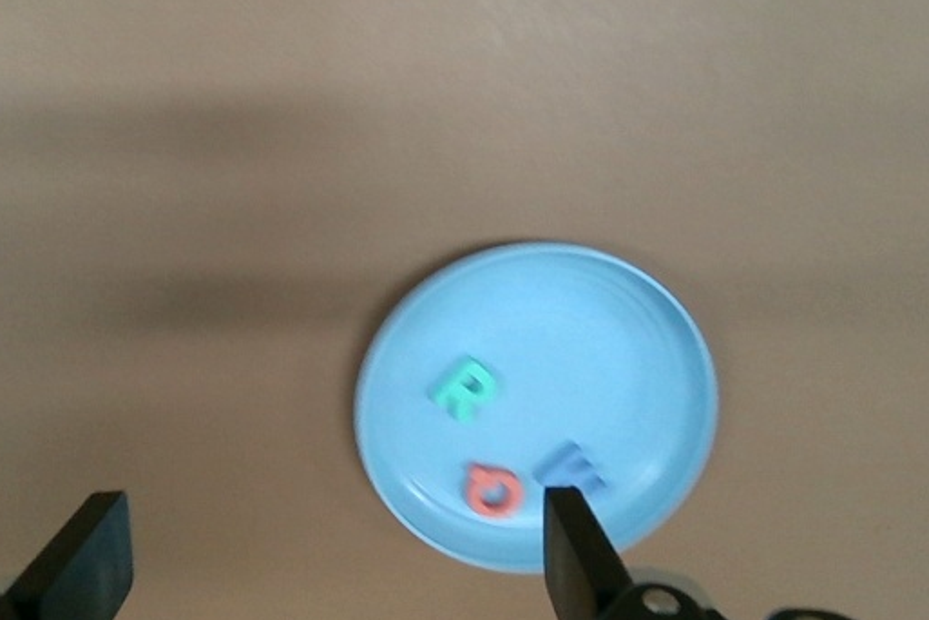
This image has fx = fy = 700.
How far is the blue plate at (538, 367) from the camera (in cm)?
37.9
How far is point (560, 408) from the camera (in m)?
0.404
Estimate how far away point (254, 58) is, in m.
0.358
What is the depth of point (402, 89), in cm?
36.2
